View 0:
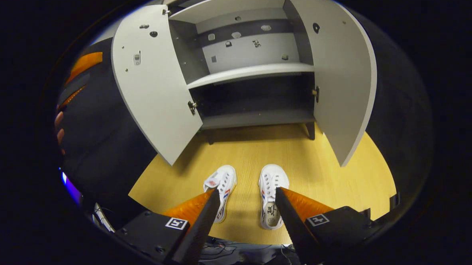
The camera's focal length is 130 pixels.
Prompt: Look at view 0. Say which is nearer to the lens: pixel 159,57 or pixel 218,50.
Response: pixel 159,57

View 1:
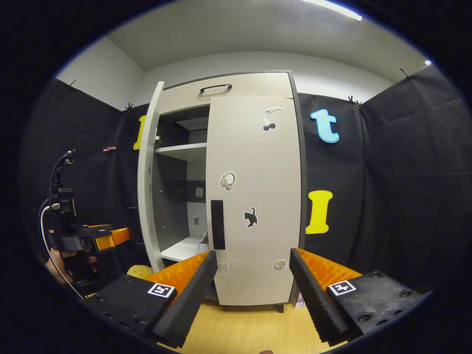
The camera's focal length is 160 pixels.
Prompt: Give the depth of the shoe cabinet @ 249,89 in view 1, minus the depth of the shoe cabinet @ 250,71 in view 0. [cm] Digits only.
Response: 10

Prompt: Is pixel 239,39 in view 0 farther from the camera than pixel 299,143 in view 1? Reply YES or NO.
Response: YES

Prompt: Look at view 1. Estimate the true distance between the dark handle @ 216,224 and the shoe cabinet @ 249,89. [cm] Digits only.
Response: 50

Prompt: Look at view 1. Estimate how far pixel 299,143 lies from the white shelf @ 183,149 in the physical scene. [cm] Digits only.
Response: 39

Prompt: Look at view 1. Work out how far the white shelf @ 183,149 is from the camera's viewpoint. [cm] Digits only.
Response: 54

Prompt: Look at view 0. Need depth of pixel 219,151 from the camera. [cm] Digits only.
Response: 57

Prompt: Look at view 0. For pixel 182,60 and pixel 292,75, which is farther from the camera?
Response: pixel 292,75

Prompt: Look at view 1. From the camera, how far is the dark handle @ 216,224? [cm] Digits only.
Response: 42

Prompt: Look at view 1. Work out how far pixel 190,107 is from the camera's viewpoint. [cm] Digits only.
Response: 49

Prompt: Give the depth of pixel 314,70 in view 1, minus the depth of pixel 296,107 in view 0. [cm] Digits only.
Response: 58

